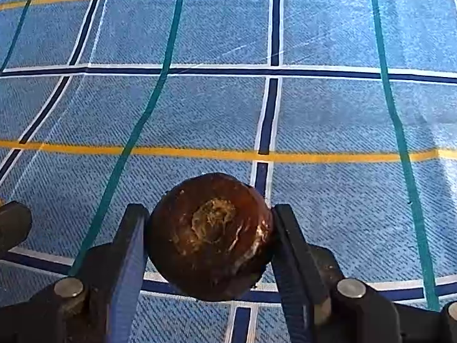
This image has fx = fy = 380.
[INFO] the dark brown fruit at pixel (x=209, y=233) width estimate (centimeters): 3.6
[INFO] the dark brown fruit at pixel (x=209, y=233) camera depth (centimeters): 10.3
